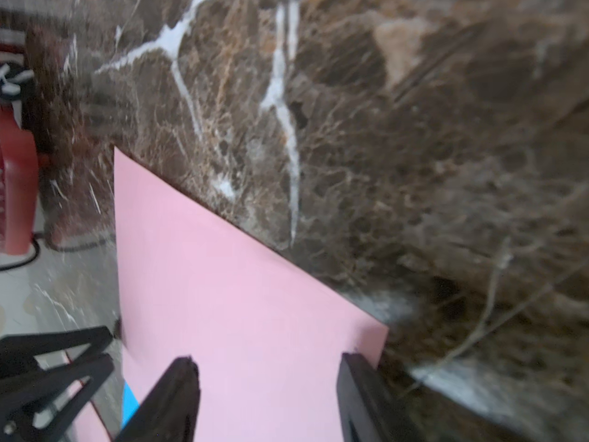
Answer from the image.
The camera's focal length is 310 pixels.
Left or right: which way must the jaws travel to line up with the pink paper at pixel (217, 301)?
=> left
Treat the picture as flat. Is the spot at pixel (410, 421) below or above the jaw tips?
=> below
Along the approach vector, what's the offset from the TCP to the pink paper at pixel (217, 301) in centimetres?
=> 5
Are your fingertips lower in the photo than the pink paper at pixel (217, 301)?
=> yes
